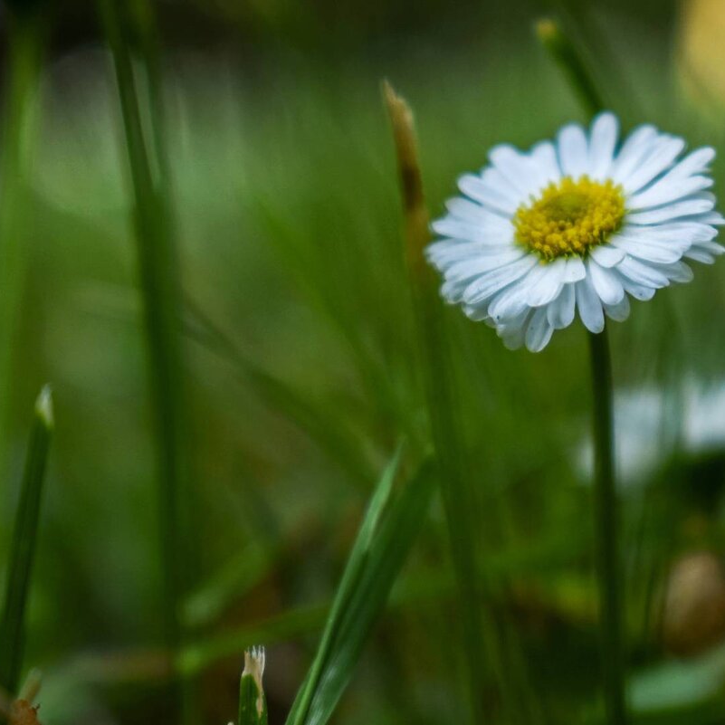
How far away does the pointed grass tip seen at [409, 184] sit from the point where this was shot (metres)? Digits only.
0.108
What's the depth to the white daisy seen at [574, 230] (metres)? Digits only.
0.108
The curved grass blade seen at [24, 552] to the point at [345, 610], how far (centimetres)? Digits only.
2.5
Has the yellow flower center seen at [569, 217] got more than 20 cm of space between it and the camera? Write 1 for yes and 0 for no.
0
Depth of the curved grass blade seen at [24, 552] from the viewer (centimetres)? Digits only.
10.6
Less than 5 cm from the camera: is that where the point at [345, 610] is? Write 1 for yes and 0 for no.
0
